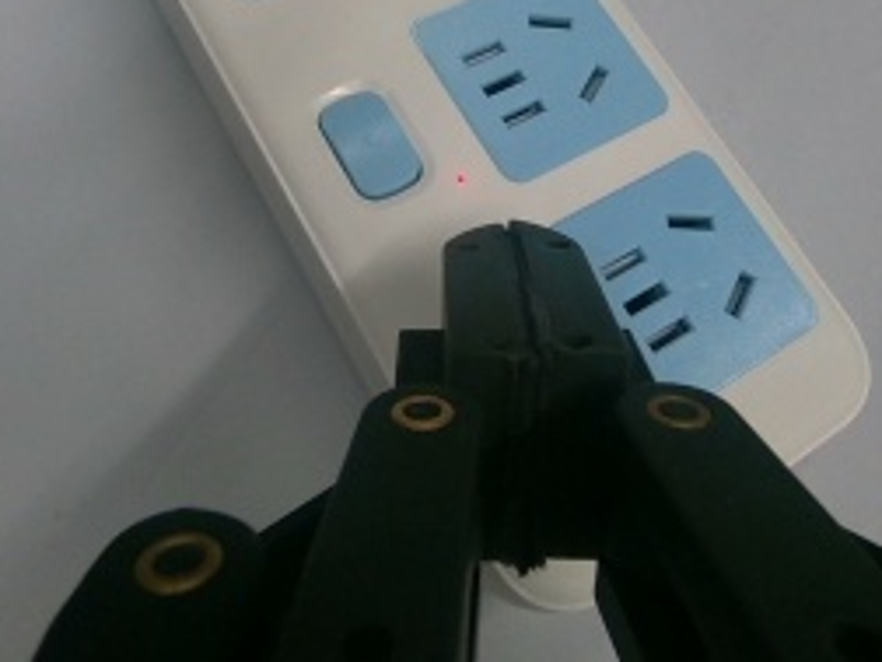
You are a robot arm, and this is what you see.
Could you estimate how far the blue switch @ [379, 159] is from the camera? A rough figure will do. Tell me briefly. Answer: I'd estimate 120 millimeters.
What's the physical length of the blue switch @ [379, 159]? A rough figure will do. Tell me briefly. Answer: Looks like 17 millimeters.
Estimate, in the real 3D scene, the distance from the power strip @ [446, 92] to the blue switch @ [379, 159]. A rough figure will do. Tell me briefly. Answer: It comes to 17 millimeters.
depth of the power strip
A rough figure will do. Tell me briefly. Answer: Looks like 125 millimeters.
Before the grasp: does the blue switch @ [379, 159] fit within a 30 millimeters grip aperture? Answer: Yep.
